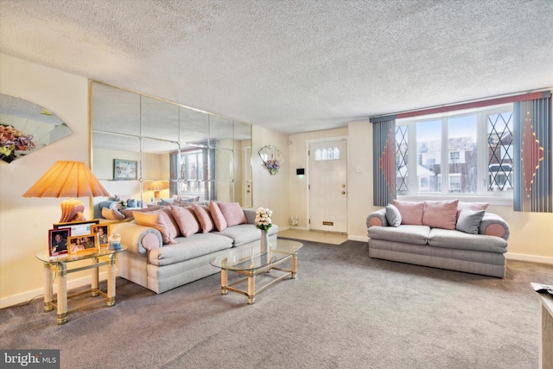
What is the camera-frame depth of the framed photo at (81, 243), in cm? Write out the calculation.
Edge pixels: (67, 245), (98, 243)
True span across the line of sight ≈ 29.7 cm
Span in the image = √((98 - 67)² + (245 - 243)²) = 31 px
Focal length ≈ 250 px
Distance = focal length · true span / span in the image = 250 · 29.7 / 31 = 239.5 cm
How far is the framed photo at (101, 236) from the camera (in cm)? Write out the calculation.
Edge pixels: (100, 223), (100, 248)
True span across the line of sight ≈ 24.8 cm
Span in the image = 248 - 223 = 25 px
Distance = focal length · true span / span in the image = 250 · 24.8 / 25 = 248.0 cm
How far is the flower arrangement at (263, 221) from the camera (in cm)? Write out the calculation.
Edge pixels: (265, 208), (265, 232)
True span across the line of sight ≈ 28.4 cm
Span in the image = 232 - 208 = 24 px
Distance = focal length · true span / span in the image = 250 · 28.4 / 24 = 295.8 cm
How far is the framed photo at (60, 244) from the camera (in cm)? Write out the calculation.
Edge pixels: (59, 228), (59, 255)
True span across the line of sight ≈ 24.1 cm
Span in the image = 255 - 228 = 27 px
Distance = focal length · true span / span in the image = 250 · 24.1 / 27 = 223.1 cm
